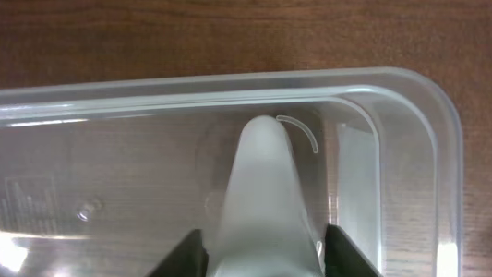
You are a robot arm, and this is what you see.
How far does the container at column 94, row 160 sit to either side of the jaws (metres)? No need to be exact. Count right as positive.
=> -0.10
How far in front of the tool tip does the container sit along the gripper's axis, ignoring sideways offset (metres)? No need to be exact.
=> 0.09
